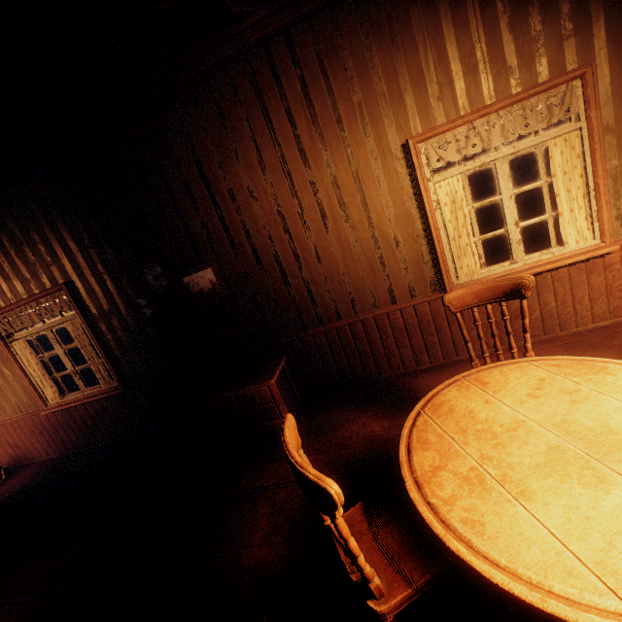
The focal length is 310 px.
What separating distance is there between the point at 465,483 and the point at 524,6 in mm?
3730

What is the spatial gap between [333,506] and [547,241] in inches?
466

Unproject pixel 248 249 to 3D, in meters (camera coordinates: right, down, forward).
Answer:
(-0.73, -0.72, 3.62)

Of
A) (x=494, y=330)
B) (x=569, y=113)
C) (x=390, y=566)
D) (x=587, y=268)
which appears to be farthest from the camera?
(x=587, y=268)

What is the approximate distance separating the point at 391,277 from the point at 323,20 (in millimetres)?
2498

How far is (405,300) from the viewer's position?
354 cm

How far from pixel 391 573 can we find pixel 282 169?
335 centimetres

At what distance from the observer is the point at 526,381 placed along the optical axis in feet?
5.78

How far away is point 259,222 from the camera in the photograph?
11.5ft

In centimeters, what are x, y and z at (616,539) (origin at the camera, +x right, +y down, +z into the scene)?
(96, 72, 97)

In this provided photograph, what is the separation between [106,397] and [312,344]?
324 cm

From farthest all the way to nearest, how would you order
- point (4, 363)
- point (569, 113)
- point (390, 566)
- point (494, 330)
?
point (4, 363) > point (569, 113) > point (494, 330) > point (390, 566)

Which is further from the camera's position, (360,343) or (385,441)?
(360,343)

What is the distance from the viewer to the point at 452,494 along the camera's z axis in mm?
1298

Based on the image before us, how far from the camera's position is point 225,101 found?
3.17 metres

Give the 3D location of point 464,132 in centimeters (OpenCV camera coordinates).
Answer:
(143, -167, 291)

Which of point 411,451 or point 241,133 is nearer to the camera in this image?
point 411,451

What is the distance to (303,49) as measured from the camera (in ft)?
9.64

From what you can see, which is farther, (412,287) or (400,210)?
(412,287)

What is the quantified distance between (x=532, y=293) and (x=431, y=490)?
2.83 meters

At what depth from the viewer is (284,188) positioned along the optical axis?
3352mm

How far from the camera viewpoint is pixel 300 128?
3152 millimetres

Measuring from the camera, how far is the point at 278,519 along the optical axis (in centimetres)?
246
